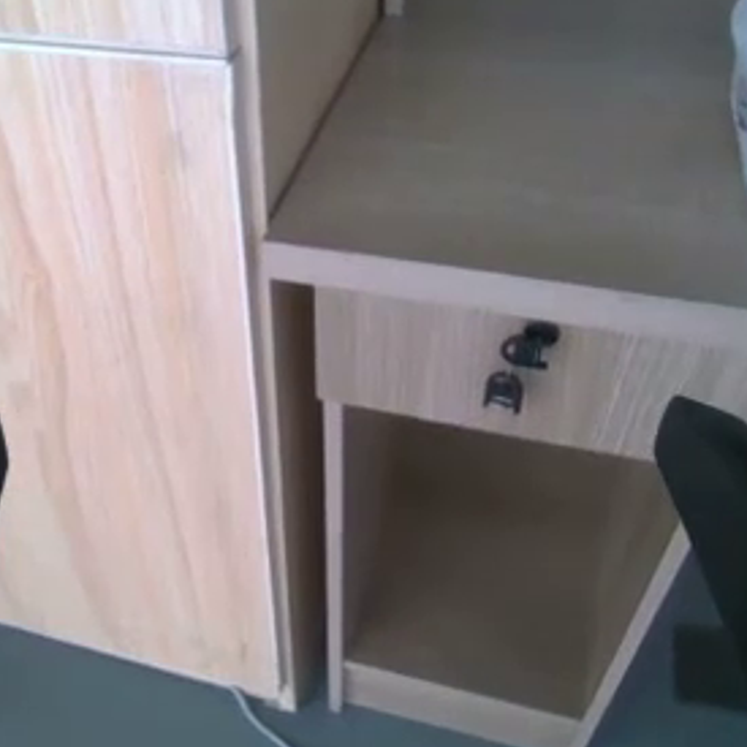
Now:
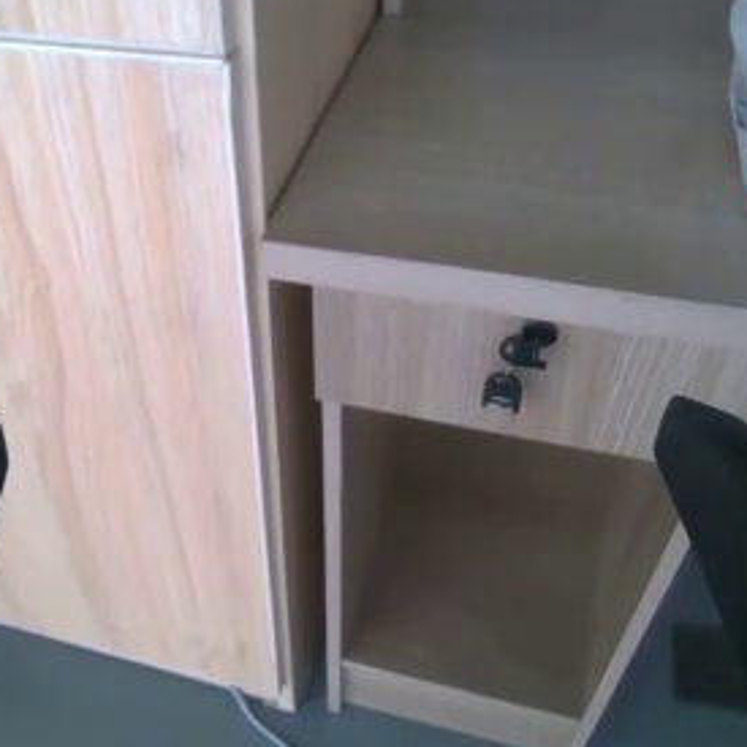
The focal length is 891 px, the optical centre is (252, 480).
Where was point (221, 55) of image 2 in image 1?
[223, 56]
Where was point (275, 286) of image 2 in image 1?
[277, 286]
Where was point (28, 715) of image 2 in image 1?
[29, 715]
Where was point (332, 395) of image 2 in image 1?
[334, 395]
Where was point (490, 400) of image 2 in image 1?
[491, 400]
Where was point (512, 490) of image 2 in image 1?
[513, 490]
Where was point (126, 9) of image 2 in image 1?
[128, 9]
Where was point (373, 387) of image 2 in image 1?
[374, 387]
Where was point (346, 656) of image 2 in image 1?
[347, 656]
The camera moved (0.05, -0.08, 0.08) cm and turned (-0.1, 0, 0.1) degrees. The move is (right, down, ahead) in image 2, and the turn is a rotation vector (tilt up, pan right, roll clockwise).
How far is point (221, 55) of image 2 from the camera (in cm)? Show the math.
Match in image 1: (223, 56)
Lens distortion: small
Corrected for the turn = (223, 56) rotated by (0.1, 0, -0.1) degrees = (222, 54)
Shift in x = 222 − 221 = 1 px, too small to triangulate
Estimated depth ≈ 44.8 cm
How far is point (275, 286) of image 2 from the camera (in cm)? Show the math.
Match in image 1: (277, 286)
Lens distortion: small
Corrected for the turn = (277, 286) rotated by (0.1, 0, -0.1) degrees = (277, 284)
Shift in x = 277 − 275 = 2 px, too small to triangulate
Estimated depth ≈ 57.0 cm
